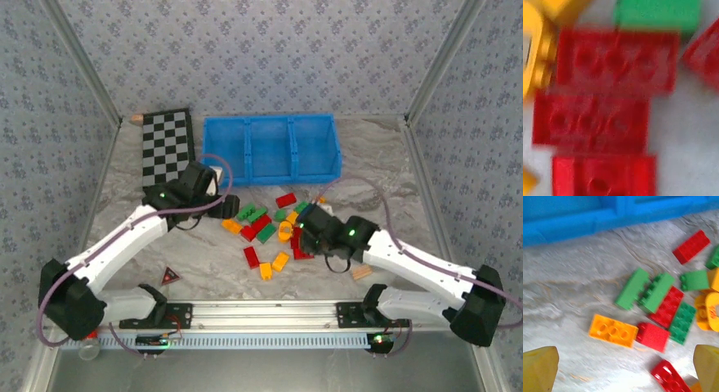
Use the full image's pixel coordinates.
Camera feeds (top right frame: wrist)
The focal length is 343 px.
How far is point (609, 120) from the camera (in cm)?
18.6
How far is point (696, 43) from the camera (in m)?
0.177
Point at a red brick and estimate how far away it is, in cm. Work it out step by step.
Pixel: (604, 181)
Opposite edges: (552, 183), (655, 183)
Size in pixels = 655 − 552 = 103 px
Physical size ≈ 5.8 cm
Depth = focal length × physical size / size in pixels = 343 × 5.8 / 103 = 19.3 cm
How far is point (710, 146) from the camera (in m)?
0.197
